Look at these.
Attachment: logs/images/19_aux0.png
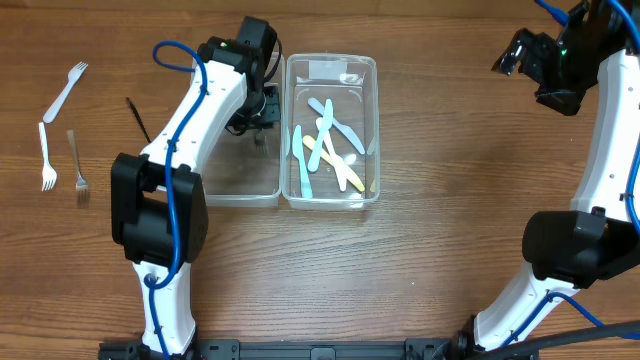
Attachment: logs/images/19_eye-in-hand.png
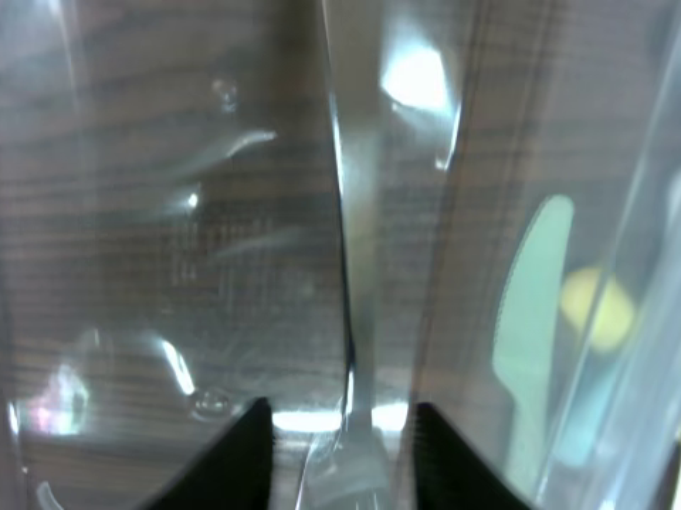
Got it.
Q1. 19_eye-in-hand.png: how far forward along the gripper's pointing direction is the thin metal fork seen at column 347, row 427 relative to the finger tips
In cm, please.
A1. 7.2 cm

